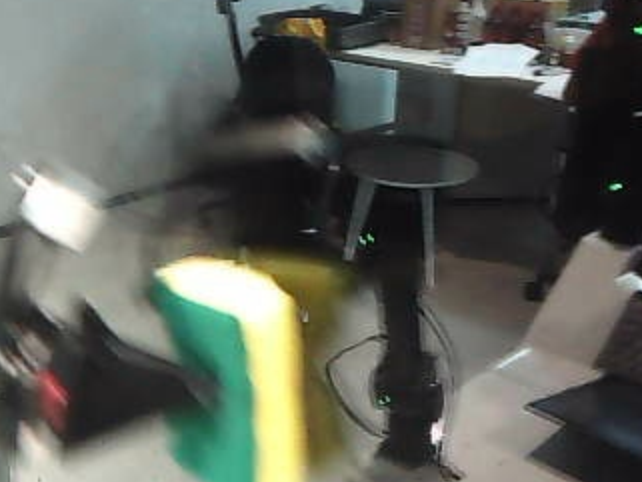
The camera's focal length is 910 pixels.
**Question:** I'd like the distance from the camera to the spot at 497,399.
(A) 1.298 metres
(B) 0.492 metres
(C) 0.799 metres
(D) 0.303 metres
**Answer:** A

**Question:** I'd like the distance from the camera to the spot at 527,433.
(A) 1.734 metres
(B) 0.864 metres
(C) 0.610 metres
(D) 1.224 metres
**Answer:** D

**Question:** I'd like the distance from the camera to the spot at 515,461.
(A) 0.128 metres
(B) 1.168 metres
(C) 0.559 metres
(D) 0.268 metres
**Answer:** B

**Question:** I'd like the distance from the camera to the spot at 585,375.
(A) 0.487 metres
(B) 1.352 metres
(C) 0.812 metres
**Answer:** B

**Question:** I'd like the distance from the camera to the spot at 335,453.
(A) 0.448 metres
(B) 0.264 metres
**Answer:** A

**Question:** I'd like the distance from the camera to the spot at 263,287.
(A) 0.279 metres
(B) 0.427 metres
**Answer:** B

